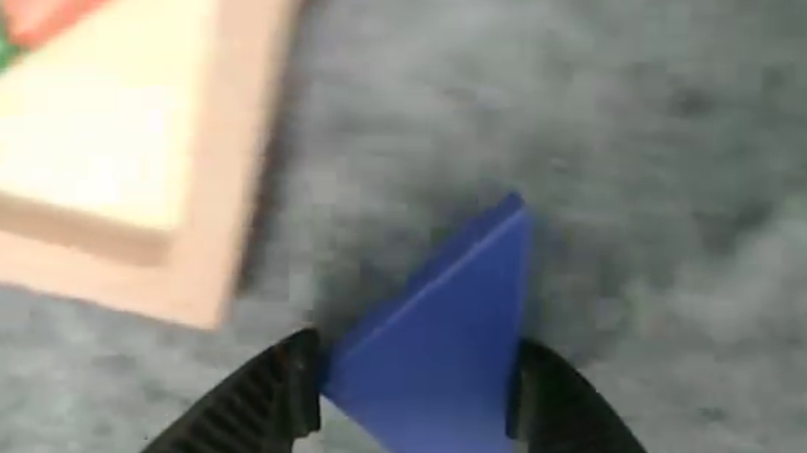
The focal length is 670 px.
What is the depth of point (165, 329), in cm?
12.3
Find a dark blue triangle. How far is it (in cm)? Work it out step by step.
Location: (443, 385)
Endpoints: (334, 345), (518, 362)
Span in pixels = sqrt((518 - 334)^2 + (362 - 345)^2) = 185 px
Physical span: about 3.1 cm
Distance = focal length * physical span / span in pixels = 670 * 3.1 / 185 = 11.2 cm
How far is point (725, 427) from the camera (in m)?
0.126
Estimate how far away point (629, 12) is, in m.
0.095
